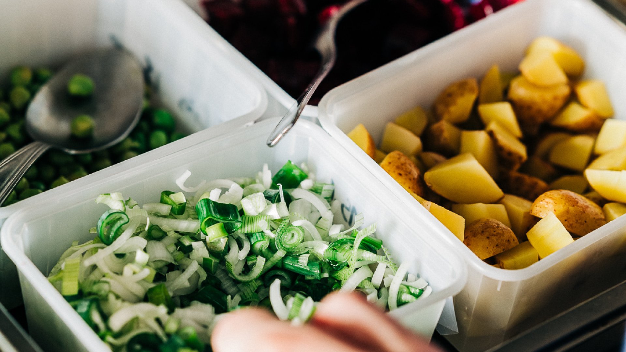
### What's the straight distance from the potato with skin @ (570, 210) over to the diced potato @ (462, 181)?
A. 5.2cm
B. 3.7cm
A

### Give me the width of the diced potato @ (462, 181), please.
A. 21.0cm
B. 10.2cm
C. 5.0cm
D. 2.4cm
D

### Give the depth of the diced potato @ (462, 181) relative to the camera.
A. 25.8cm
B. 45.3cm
B

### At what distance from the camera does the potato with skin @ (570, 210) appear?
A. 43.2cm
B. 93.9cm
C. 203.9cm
A

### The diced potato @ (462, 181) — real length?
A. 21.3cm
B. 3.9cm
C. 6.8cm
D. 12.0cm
B

